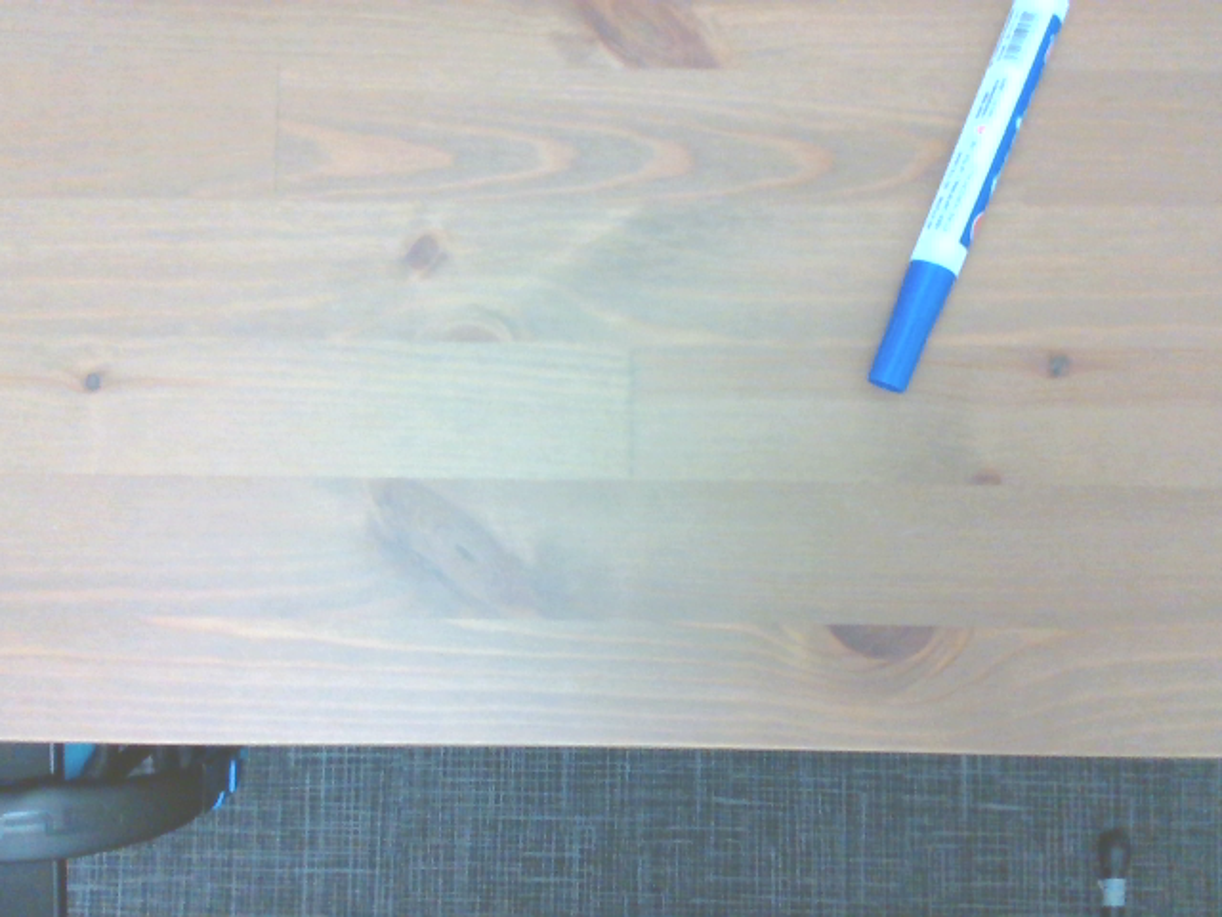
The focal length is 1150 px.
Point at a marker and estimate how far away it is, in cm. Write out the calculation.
Pixel: (965, 199)
Edges: (942, 181), (990, 201)
Apparent size = sqrt((990 - 942)**2 + (201 - 181)**2) = 52 px
Real size ~ 1.6 cm
Depth = focal length * real size / apparent size = 1150 * 1.6 / 52 = 35.4 cm
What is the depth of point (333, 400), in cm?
38.0
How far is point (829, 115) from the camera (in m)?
0.382
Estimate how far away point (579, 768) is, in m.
1.038
